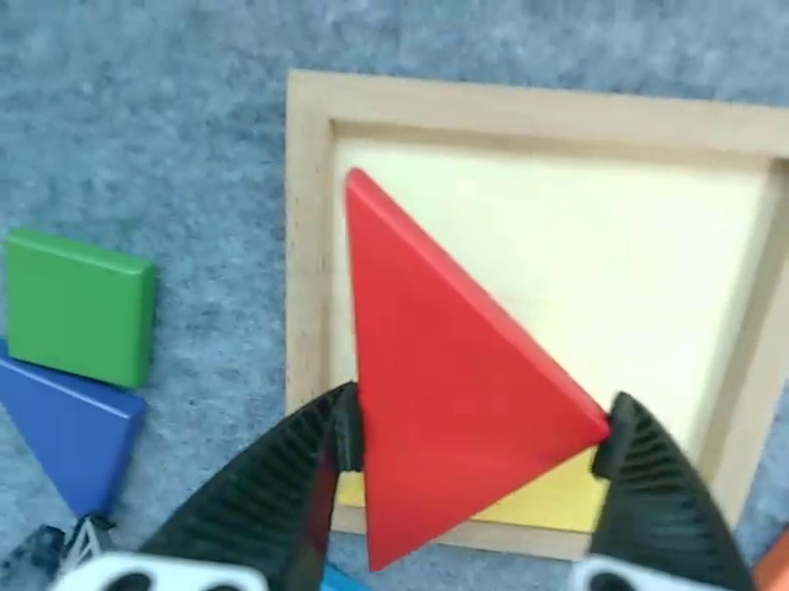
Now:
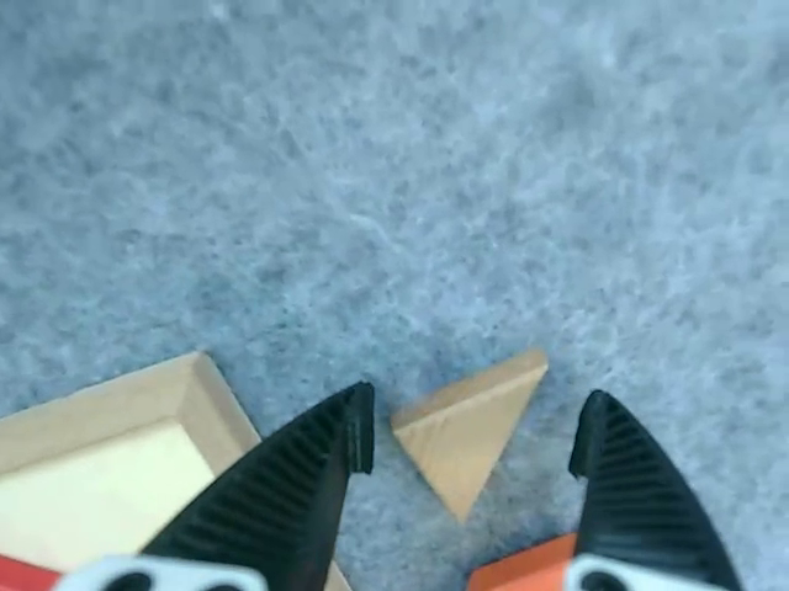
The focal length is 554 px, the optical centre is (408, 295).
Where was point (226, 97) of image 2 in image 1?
out of view
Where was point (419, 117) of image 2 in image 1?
out of view
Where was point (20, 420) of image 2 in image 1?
[627, 97]
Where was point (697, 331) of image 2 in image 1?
out of view
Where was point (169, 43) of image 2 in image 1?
out of view
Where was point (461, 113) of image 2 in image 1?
out of view
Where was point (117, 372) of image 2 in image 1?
[740, 97]
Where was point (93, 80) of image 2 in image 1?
out of view
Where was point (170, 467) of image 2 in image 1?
[714, 219]
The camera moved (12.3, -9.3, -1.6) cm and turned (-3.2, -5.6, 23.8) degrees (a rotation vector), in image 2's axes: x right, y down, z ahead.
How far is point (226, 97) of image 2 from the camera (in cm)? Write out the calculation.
Same point in image 1: out of view, so can't triangulate
Depth by eye ≈ 10.1 cm
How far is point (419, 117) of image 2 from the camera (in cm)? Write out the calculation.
Same point in image 1: out of view, so can't triangulate
Depth by eye ≈ 10.2 cm
